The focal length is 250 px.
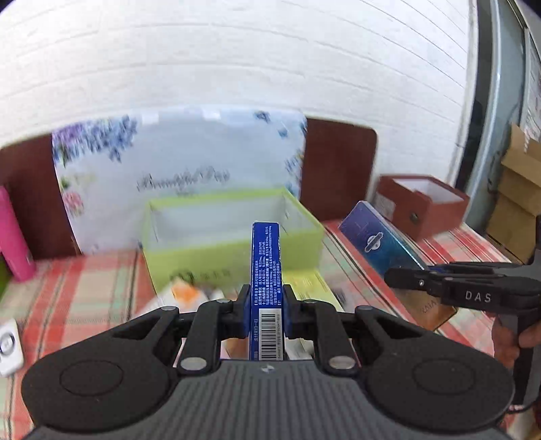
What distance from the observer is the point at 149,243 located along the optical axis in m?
0.35

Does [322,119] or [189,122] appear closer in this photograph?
[189,122]

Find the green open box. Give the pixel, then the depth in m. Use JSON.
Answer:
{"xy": [233, 223], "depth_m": 0.511}

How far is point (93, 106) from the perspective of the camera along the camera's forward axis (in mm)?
321

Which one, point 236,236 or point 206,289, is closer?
point 206,289

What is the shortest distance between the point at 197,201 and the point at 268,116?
8.26 inches

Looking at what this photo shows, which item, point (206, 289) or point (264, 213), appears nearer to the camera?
point (206, 289)

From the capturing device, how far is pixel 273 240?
0.529ft

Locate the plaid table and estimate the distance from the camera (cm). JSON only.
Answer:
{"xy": [101, 281], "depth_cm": 36.4}

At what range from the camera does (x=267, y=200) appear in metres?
0.51

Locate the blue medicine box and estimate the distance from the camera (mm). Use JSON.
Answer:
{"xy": [266, 270], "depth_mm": 145}

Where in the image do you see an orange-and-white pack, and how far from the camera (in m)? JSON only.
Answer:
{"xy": [184, 292], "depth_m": 0.312}

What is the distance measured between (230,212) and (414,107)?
59.2 cm

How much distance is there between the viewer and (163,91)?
0.36 metres

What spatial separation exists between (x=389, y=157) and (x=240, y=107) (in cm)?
43.9

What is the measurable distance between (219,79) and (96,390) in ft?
1.52

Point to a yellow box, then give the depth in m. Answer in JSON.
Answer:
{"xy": [311, 284], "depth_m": 0.335}

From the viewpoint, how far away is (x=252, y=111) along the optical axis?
425 mm

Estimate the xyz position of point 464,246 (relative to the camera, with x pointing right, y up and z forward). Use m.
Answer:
(0.572, -0.049, 0.561)

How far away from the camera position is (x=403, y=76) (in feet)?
1.65

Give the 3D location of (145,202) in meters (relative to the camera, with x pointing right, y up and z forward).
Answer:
(-0.224, 0.049, 0.426)

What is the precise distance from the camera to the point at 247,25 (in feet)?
1.13
